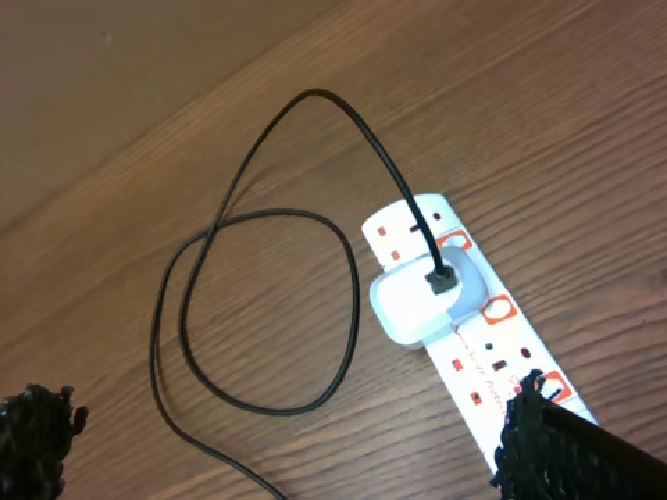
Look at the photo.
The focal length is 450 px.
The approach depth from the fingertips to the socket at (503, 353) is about 15.8 centimetres.
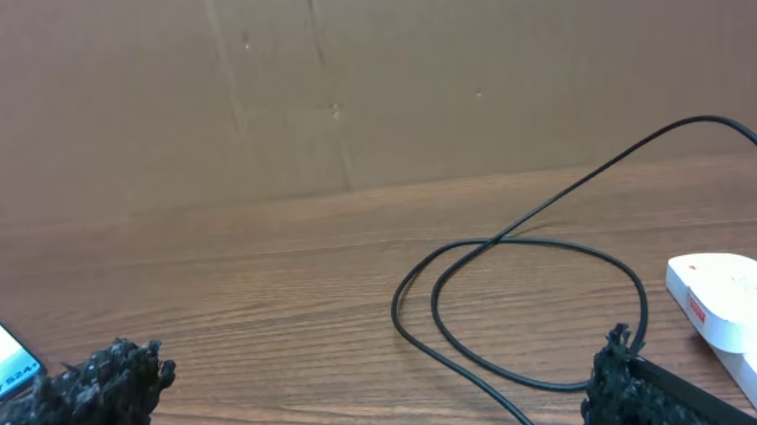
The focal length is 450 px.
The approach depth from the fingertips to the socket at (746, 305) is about 14.1 centimetres.
